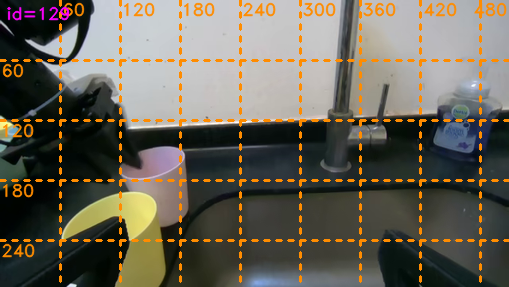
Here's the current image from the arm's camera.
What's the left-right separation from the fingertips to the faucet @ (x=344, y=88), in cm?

10.6 cm right, approximately.

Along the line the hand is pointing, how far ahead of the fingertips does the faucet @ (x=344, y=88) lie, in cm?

The faucet @ (x=344, y=88): 28.5 cm.

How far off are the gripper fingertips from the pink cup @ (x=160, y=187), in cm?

Approximately 23.3 cm.

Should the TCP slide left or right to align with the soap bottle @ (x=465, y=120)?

Pretty sure it's right.

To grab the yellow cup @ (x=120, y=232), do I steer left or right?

Left, I think.

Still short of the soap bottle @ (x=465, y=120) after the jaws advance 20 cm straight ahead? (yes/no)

yes

